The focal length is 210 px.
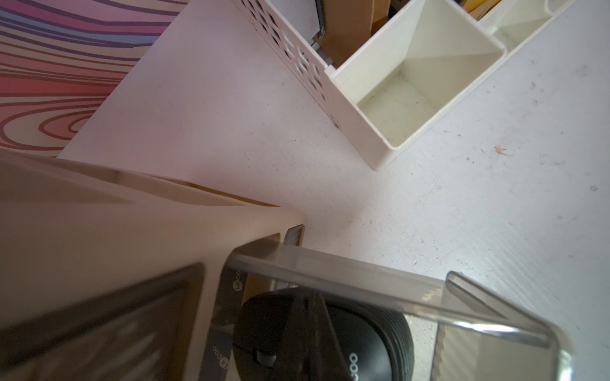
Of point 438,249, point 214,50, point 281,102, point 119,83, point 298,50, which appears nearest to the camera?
point 298,50

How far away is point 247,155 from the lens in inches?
9.82

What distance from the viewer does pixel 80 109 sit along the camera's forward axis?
0.30m

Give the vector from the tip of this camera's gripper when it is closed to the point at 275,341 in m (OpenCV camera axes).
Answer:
(-0.016, 0.026, 0.018)

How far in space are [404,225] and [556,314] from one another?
139 millimetres

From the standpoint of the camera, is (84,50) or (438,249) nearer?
(438,249)

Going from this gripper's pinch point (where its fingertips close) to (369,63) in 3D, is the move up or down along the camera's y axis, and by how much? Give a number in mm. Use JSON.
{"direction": "up", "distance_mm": 139}

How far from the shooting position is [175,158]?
26.7 centimetres

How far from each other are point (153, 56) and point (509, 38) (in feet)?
1.32

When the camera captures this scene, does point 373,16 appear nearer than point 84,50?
Yes

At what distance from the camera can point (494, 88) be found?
0.21 m

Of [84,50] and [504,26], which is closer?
[504,26]

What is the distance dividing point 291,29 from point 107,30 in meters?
0.27

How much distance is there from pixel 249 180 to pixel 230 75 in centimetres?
12.7

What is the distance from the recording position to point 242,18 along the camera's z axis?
0.874 ft

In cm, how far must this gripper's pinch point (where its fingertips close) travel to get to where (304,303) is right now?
0.9

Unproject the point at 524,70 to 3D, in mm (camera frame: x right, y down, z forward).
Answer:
(212, -106, 206)

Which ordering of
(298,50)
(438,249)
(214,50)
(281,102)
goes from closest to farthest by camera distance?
(298,50) → (438,249) → (281,102) → (214,50)

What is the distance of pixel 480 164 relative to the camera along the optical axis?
0.20 m

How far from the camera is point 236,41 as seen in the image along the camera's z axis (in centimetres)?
26.6

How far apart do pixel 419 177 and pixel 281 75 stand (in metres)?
0.18

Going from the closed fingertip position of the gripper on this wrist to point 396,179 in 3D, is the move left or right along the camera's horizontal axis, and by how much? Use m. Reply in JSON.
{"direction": "right", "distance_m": 0.093}

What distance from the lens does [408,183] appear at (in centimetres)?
21.5

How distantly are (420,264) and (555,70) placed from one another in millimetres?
215

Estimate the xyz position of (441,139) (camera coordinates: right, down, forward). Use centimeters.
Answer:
(13.6, -4.5, 21.3)

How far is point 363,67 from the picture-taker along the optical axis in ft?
0.53

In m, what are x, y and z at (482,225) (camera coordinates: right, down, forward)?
(0.166, 0.033, 0.200)
